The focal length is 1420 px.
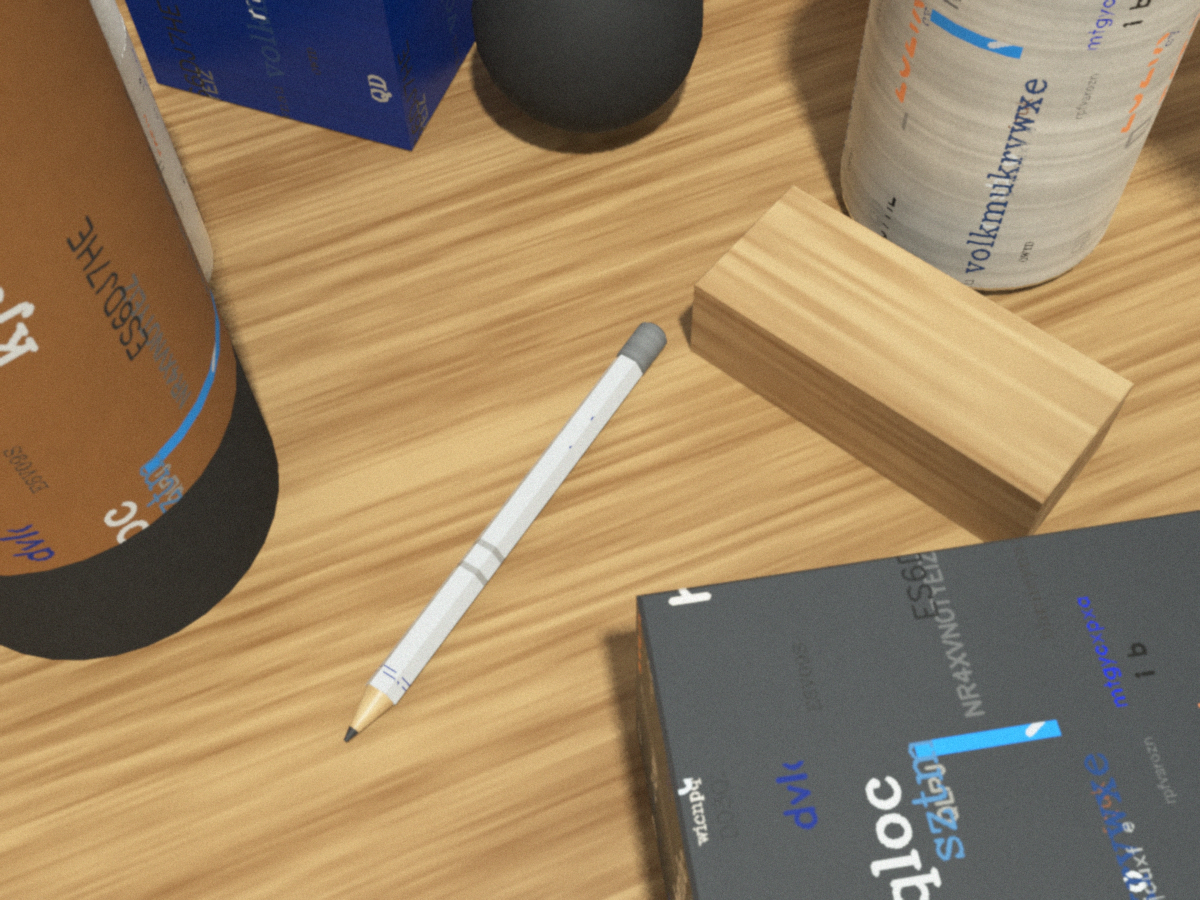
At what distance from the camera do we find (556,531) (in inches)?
12.06

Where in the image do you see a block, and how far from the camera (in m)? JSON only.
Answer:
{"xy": [904, 367], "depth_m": 0.296}

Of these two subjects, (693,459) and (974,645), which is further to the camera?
(693,459)

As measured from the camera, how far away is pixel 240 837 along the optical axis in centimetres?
27.3

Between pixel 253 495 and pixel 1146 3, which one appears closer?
pixel 1146 3

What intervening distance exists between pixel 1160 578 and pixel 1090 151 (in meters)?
0.11

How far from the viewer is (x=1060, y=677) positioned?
0.22 meters

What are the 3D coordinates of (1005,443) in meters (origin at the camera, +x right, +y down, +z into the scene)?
(0.082, -0.001, 0.286)

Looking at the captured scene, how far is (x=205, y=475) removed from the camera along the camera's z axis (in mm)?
271

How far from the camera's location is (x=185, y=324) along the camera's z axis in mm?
248

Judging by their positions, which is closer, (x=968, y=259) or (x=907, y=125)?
(x=907, y=125)

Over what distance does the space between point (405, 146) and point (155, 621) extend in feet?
0.46

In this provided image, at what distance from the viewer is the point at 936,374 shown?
0.29 meters

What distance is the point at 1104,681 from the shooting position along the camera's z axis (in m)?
0.22

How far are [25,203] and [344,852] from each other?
137 mm

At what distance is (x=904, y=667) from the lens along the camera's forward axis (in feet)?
0.73

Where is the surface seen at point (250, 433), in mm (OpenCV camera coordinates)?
(-71, -3, 290)
